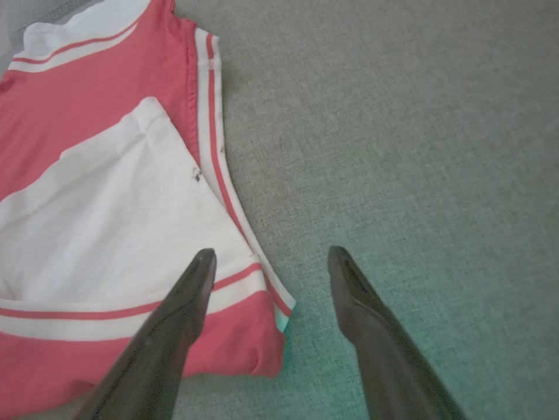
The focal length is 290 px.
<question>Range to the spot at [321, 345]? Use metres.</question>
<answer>0.121</answer>
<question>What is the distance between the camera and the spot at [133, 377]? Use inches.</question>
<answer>2.2</answer>
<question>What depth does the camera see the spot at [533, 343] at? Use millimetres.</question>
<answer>105</answer>
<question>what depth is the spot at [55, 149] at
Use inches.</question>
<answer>7.2</answer>
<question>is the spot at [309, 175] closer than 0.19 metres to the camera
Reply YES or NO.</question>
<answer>YES</answer>
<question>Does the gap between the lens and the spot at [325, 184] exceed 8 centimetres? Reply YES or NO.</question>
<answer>YES</answer>
